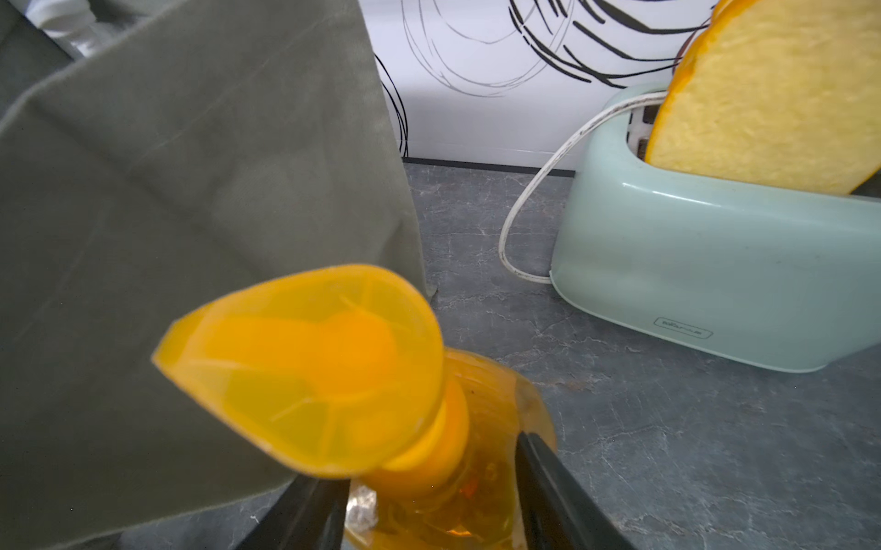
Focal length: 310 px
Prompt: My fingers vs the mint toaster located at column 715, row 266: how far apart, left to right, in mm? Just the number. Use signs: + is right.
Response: 187

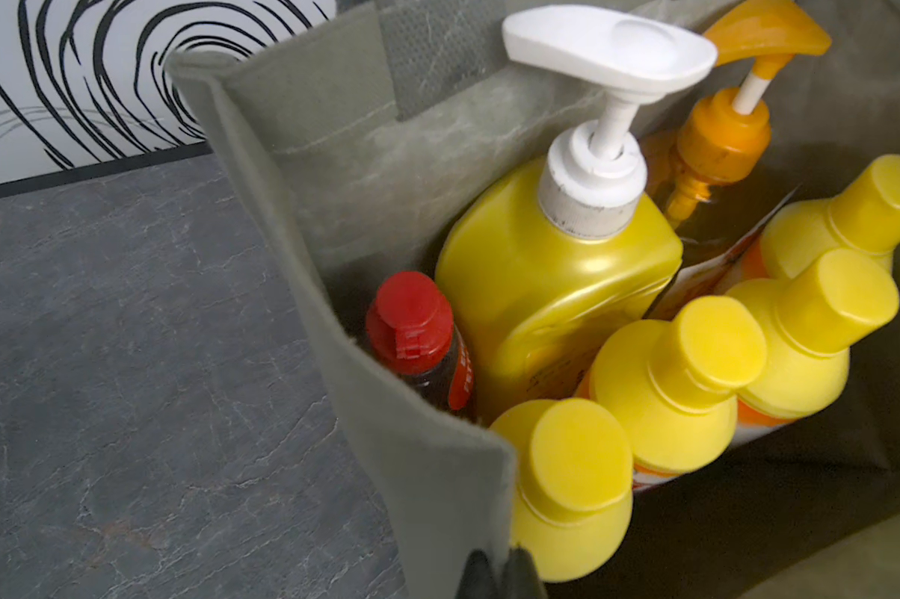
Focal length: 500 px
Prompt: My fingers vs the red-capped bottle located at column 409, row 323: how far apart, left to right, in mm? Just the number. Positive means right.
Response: -28

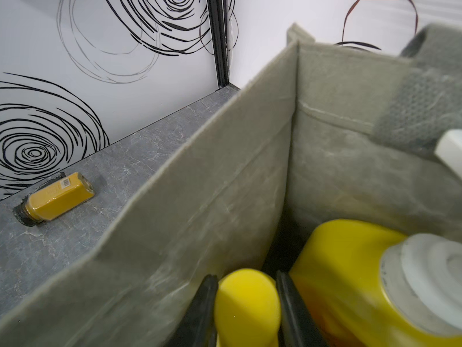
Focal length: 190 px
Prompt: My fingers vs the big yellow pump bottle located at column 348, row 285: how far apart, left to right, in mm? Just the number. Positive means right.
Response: 56

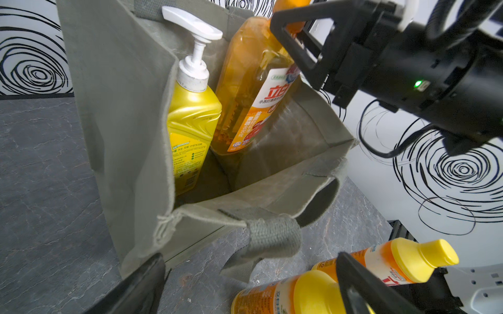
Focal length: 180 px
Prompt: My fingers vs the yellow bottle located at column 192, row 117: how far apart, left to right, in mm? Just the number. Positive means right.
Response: -70

